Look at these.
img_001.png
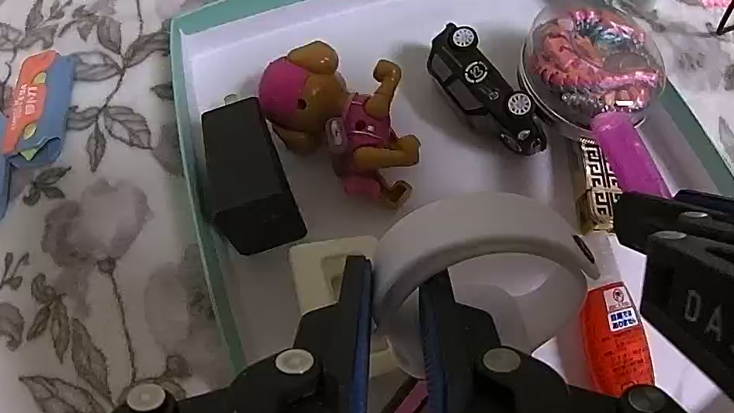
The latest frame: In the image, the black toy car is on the right.
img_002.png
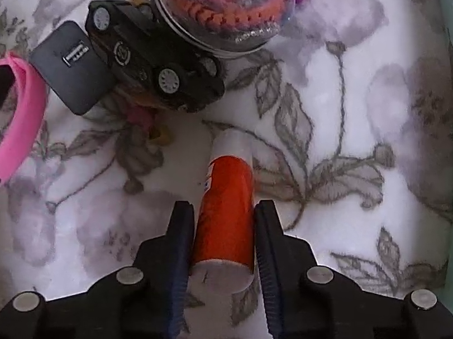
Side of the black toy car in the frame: left.
